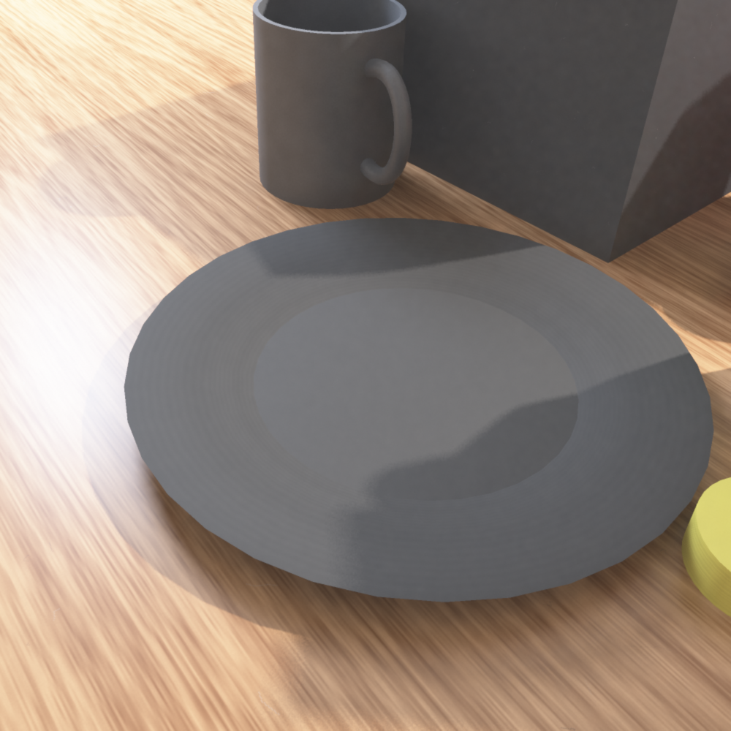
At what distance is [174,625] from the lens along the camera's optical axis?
0.281 meters

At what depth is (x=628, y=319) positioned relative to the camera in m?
0.408

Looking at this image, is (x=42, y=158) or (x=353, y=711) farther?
(x=42, y=158)

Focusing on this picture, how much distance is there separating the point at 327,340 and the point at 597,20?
209mm

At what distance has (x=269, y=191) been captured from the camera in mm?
519

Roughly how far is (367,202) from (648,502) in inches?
10.69

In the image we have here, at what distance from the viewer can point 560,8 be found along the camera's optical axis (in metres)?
0.429

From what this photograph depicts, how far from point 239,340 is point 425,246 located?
123mm

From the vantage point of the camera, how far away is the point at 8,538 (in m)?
0.307

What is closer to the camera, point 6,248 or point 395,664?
point 395,664

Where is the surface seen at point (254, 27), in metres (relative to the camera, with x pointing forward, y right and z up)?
(0.469, -0.062, 0.190)

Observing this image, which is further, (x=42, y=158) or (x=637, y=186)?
(x=42, y=158)

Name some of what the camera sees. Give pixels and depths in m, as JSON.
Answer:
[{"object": "plate", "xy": [419, 409], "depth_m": 0.364}]

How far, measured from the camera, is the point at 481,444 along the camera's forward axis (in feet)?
1.146

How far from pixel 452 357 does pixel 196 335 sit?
119 millimetres

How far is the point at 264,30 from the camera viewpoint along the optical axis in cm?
45.7

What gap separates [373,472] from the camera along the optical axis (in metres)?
0.334

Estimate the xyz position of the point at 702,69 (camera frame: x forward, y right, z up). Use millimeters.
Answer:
(434, 175, 154)
